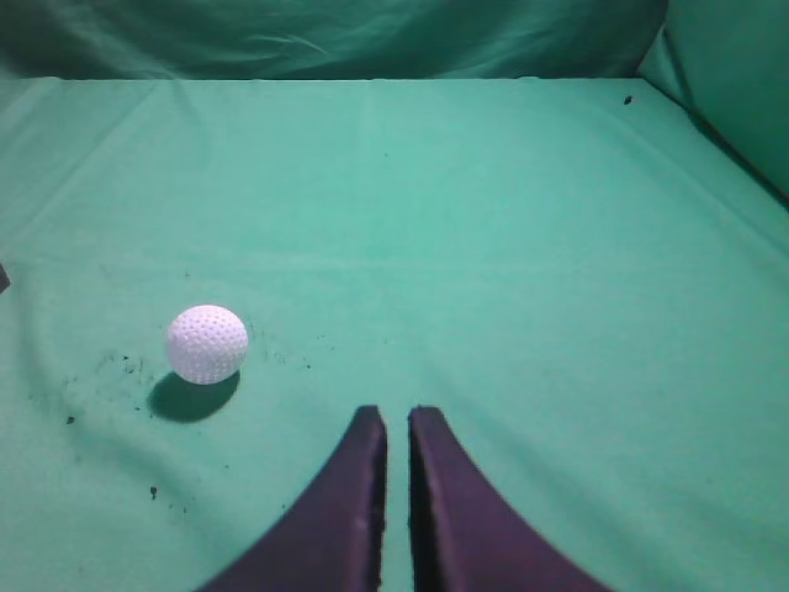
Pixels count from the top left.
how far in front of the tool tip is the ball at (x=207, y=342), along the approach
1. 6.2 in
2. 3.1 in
1.

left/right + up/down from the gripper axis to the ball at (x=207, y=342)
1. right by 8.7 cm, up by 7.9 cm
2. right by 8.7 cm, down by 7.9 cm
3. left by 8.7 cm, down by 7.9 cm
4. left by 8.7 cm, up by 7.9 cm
3.

